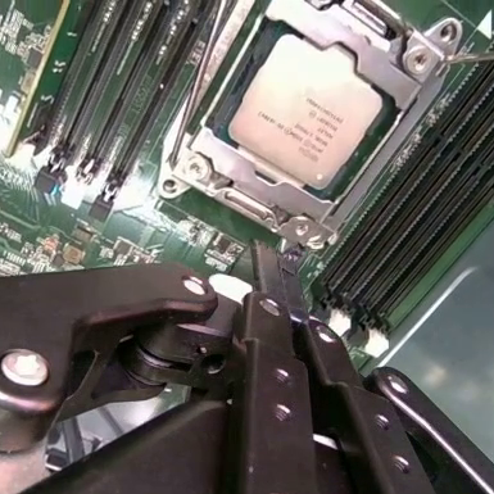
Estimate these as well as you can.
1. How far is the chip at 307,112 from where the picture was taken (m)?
The depth is 0.173 meters.
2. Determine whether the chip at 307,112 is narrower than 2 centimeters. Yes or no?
No
